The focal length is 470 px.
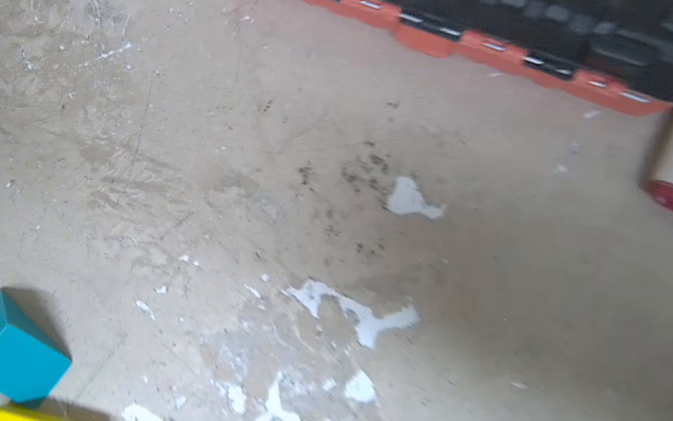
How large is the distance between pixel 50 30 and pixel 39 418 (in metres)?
0.216

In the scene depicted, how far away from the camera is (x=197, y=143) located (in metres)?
0.269

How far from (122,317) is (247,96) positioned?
0.455ft

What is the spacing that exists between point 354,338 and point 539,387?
0.303 ft

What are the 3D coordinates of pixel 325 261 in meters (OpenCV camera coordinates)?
(-0.008, 0.025, 0.263)

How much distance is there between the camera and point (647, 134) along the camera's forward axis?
0.299 m

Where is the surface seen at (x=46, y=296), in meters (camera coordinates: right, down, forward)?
(-0.160, 0.044, 0.240)

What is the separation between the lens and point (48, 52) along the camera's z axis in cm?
27.1

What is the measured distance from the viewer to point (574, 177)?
0.289m

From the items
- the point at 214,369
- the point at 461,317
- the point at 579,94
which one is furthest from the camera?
the point at 579,94

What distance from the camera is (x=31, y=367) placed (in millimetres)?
220

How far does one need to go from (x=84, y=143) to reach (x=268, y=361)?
0.521ft

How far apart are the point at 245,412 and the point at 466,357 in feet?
0.378

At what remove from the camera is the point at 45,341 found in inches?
8.84

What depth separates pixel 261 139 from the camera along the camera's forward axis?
0.274 meters

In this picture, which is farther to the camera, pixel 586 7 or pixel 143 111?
pixel 143 111

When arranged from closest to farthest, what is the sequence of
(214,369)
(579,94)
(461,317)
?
(214,369), (461,317), (579,94)

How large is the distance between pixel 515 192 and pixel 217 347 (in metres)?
0.180

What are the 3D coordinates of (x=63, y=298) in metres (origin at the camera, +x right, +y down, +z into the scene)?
(-0.150, 0.045, 0.241)

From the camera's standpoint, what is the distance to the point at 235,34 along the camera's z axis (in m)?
0.287

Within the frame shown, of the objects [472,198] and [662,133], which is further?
[662,133]

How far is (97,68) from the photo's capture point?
0.892 feet

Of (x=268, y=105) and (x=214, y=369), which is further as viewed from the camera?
(x=268, y=105)
